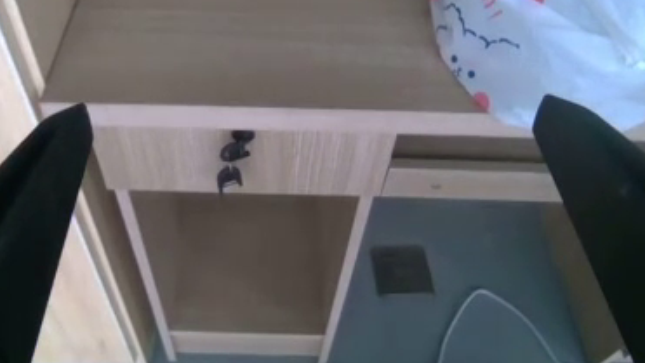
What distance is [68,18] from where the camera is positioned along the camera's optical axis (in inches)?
20.24

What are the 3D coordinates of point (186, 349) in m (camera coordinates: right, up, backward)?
(-0.238, -0.294, -0.997)

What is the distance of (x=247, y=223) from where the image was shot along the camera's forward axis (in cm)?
104.5

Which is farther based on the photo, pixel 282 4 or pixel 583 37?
pixel 282 4

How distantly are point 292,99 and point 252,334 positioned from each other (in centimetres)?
56.1

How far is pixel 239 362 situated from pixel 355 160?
0.598 m

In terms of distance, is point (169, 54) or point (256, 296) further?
point (256, 296)

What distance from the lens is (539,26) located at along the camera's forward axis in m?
0.446

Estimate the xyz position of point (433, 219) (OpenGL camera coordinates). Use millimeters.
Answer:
(224, -78, -1217)

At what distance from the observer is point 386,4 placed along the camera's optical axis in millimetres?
582

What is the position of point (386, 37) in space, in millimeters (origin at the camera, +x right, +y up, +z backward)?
(61, 138, -553)

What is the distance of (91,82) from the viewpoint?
47.3cm

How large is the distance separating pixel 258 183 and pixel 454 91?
8.18 inches

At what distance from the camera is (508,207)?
127.2 centimetres

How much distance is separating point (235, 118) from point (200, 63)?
2.64 inches

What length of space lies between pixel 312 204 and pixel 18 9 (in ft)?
2.405

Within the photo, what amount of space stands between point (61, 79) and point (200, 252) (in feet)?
1.873

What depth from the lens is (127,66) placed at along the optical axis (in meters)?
0.490

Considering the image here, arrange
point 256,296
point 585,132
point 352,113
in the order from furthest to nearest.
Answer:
point 256,296 > point 352,113 > point 585,132

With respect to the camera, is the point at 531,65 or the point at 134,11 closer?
the point at 531,65

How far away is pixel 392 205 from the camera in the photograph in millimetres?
1228

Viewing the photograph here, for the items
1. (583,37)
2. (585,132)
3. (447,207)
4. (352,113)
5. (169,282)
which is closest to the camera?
(585,132)

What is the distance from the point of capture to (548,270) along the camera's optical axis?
119.3 centimetres
